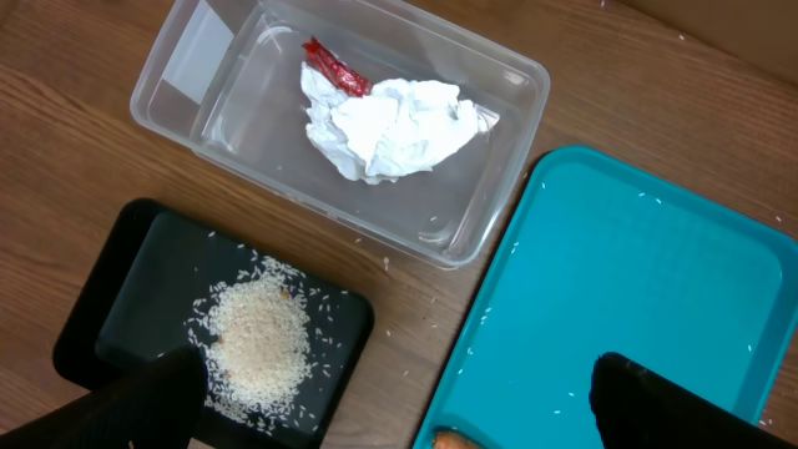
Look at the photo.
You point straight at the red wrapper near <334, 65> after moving 6.4 cm to the left and 3.9 cm up.
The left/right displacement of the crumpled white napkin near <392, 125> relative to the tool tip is 0.8 cm to the left.
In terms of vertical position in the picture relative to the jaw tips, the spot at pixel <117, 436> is further down.
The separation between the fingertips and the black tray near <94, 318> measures 44.4 cm.
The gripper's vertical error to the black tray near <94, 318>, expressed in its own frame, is 19.2 cm down.
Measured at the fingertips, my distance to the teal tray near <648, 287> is 41.9 cm.
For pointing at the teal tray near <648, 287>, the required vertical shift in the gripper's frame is down.
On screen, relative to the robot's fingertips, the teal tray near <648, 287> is higher.
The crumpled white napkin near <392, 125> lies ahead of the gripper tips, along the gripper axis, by 32.2 cm.
